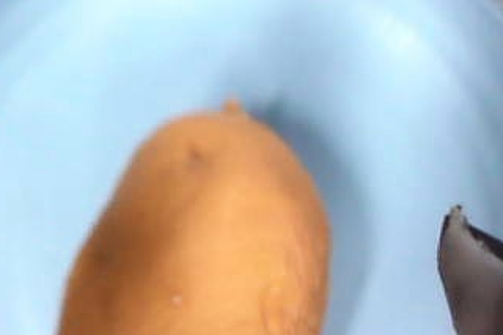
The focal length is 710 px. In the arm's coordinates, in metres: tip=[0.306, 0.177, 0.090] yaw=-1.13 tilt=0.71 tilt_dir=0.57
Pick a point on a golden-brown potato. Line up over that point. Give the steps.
Golden-brown potato: at (200, 293)
Going straight down, the gripper lands at: (202, 245)
Gap right in the image: about 0.000 m
Gap up in the image: about -0.010 m
Image right, in the arm's axes = (cos(yaw), sin(yaw)) = (cos(-1.13), sin(-1.13)) = (0.427, -0.904)
Image up, in the arm's axes = (-sin(yaw), cos(yaw)) = (0.904, 0.427)
Move = gap right * image right + gap up * image up = 0.000 * (0.427, -0.904) + (-0.010) * (0.904, 0.427) = (-0.009, -0.004) m
Target = tip + move = (0.306, 0.177) + (-0.009, -0.004) = (0.297, 0.173) m
Distance to move = sqrt((-0.009)^2 + (-0.004)^2) = 0.010 m
Already lined up (within 0.02 m)? 0.010 < 0.02, so yes
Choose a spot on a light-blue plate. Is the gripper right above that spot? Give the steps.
Light-blue plate: at (418, 69)
Going straight down, the gripper lands at: (202, 245)
Gap right in the image: about 0.059 m
Gap up in the image: about 0.057 m
Image right, in the arm's axes = (cos(yaw), sin(yaw)) = (cos(-1.13), sin(-1.13)) = (0.427, -0.904)
Image up, in the arm's axes = (-sin(yaw), cos(yaw)) = (0.904, 0.427)
Move = gap right * image right + gap up * image up = 0.059 * (0.427, -0.904) + 0.057 * (0.904, 0.427) = (0.077, -0.029) m
Target = tip + move = (0.306, 0.177) + (0.077, -0.029) = (0.383, 0.148) m
Distance to move = sqrt(0.077^2 + (-0.029)^2) = 0.082 m
Lined up (within 0.02 m)? 0.082 >= 0.02, so no
